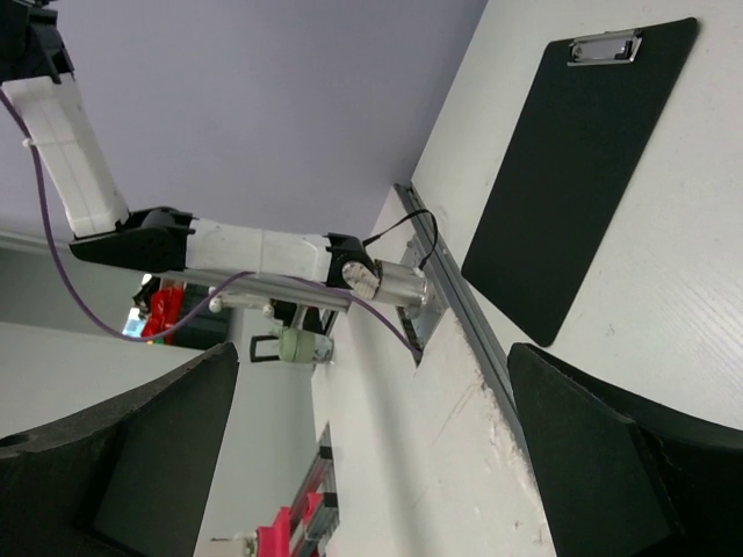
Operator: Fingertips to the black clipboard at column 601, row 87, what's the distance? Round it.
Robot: 17 inches
